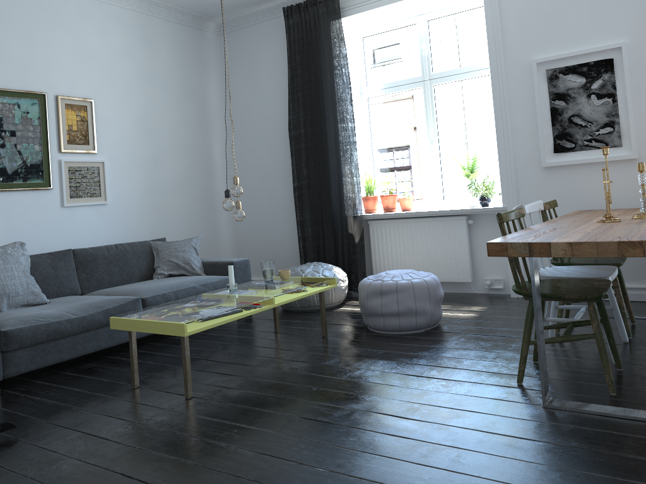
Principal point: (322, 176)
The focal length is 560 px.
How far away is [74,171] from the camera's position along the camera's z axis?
486 cm

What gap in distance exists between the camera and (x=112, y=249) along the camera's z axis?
4.68 m

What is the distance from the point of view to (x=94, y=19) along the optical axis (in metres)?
5.17

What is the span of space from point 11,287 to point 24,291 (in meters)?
0.10

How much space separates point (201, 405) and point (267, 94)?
4012 mm

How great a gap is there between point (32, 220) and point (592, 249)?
4.15 metres

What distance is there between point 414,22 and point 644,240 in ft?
13.3

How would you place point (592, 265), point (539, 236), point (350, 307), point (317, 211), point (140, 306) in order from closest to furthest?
point (539, 236) < point (592, 265) < point (140, 306) < point (350, 307) < point (317, 211)

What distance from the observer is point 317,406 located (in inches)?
101

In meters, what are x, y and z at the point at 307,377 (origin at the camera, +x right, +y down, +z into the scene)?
(-0.08, 1.10, 3.02)

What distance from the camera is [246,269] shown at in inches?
193

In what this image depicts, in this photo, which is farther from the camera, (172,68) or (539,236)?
(172,68)

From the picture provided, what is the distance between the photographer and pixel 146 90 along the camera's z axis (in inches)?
220

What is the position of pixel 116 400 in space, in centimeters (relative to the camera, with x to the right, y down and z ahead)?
(-107, 117, 288)

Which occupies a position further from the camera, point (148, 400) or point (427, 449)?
point (148, 400)

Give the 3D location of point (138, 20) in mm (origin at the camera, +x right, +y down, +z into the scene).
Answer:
(-1857, -1565, 5589)

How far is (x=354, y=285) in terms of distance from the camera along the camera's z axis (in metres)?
5.44

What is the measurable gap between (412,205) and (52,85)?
3449mm

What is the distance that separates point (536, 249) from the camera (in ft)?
7.48

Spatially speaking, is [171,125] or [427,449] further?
[171,125]

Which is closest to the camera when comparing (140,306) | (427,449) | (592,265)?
(427,449)

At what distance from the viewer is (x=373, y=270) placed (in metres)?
5.48

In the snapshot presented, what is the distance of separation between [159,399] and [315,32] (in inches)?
153
